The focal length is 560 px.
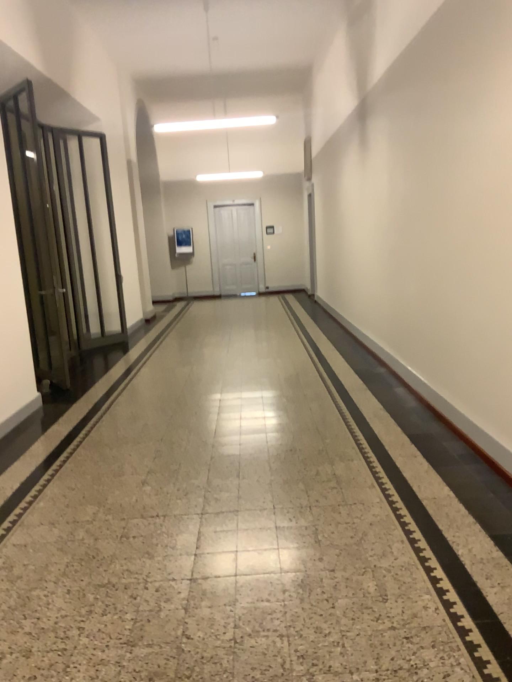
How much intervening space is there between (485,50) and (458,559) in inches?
110

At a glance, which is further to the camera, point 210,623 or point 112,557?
point 112,557

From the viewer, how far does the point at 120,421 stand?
16.0 ft

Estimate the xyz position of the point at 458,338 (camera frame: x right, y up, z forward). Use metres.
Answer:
(1.40, -0.03, 3.87)

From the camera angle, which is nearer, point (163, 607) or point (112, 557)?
point (163, 607)

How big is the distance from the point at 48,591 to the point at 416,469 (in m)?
2.17

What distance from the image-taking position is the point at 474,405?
3.70 metres

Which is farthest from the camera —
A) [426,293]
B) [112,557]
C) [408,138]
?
[408,138]

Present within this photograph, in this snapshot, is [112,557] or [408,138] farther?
[408,138]

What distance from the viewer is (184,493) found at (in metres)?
3.37

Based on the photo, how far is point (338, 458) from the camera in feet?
12.4

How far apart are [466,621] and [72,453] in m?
2.97

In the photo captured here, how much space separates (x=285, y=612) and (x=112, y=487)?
161cm

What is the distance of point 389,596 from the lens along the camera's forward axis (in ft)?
7.52

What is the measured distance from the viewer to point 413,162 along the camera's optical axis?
4.74 meters

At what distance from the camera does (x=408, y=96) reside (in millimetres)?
4777

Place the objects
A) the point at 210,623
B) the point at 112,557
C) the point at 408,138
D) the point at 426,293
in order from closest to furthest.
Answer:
the point at 210,623, the point at 112,557, the point at 426,293, the point at 408,138

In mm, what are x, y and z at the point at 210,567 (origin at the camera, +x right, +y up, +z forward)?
(-202, -1073, 2582)

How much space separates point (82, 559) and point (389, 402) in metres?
2.92

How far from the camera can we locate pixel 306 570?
8.24 ft

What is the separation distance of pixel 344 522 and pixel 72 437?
2.58m

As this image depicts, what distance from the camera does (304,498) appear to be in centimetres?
322

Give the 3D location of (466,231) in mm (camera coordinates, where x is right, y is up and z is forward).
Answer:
(1371, 659, 3648)
